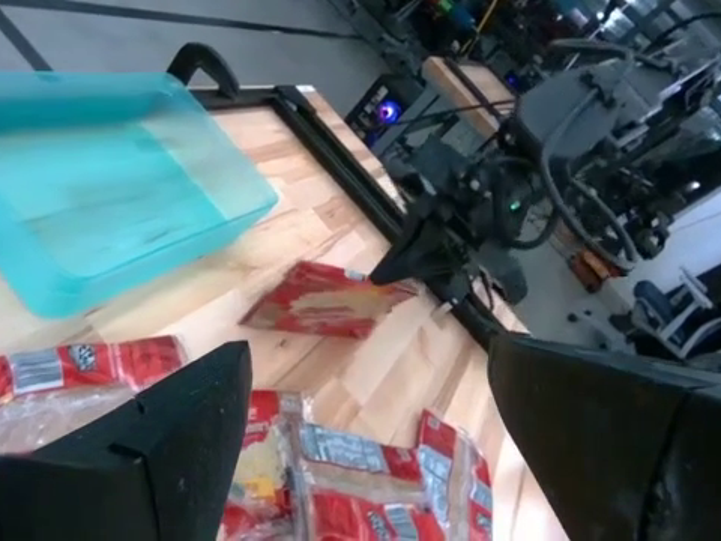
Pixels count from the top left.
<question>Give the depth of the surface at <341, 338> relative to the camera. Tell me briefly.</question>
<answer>Roughly 0.553m.</answer>
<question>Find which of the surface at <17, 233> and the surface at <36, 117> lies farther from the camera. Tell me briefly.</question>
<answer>The surface at <36, 117> is the more distant one.</answer>
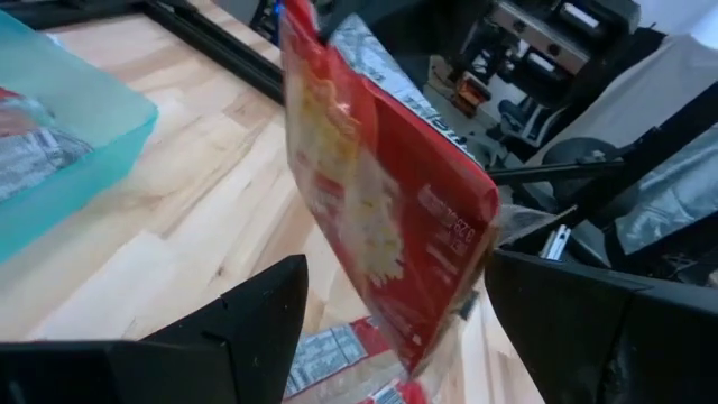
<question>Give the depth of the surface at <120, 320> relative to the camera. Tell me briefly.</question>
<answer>Roughly 0.251m.</answer>
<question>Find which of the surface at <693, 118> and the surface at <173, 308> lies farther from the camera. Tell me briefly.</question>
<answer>The surface at <693, 118> is the more distant one.</answer>
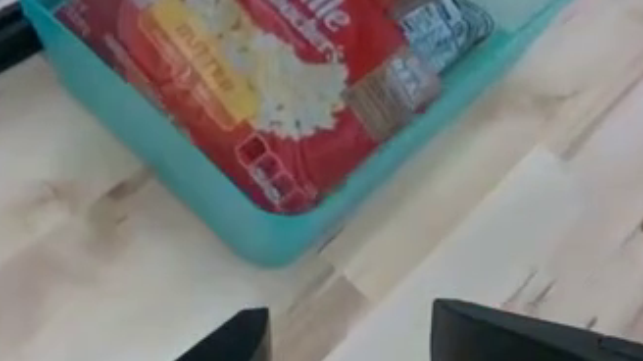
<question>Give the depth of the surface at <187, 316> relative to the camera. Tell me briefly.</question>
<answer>Roughly 0.288m.</answer>
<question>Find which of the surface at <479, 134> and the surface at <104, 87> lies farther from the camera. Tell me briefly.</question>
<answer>The surface at <479, 134> is the more distant one.</answer>
